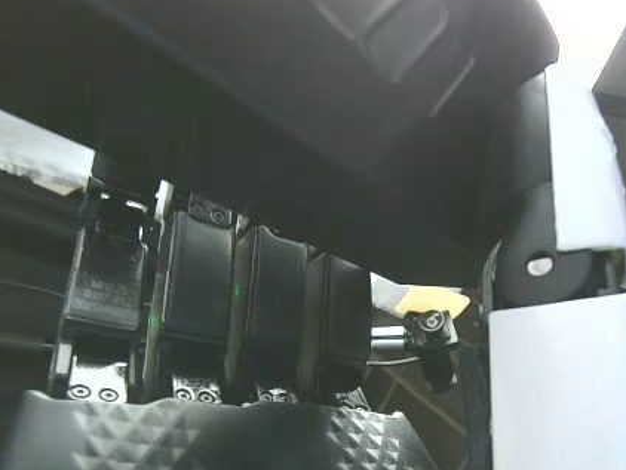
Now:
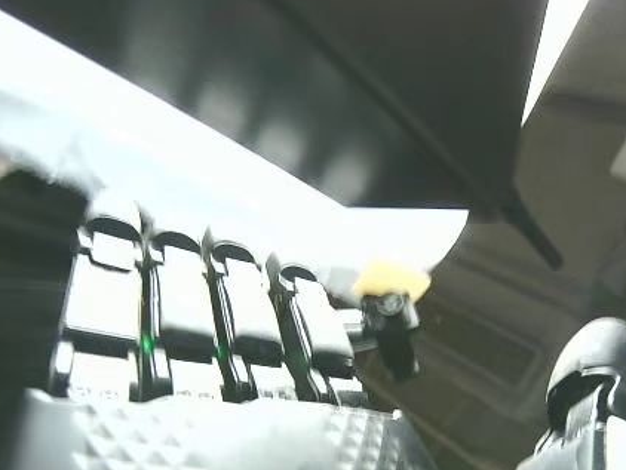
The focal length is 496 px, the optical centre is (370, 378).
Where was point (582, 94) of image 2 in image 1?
out of view
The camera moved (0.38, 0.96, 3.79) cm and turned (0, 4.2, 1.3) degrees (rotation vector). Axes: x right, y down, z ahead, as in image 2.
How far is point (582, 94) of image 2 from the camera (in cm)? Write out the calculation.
Match in image 1: out of view, so can't triangulate
Depth by eye ≈ 203.6 cm
